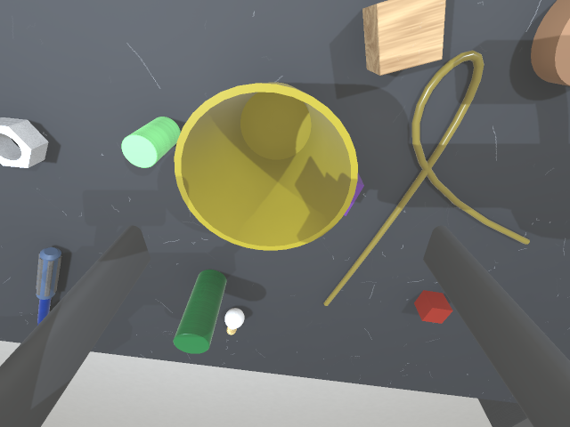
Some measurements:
the nut at <26, 140> depth from viewpoint: 19.5 cm
estimated depth of the cylinder at <150, 141>: 16.5 cm
estimated depth of the cube at <403, 34>: 14.0 cm
distance from the cube at <403, 34> to point <137, 126>: 18.7 cm
depth order the cup at <265, 166> vs the bulb at <233, 319> - farther: The bulb
lens-to-point <272, 166> distance: 20.3 cm
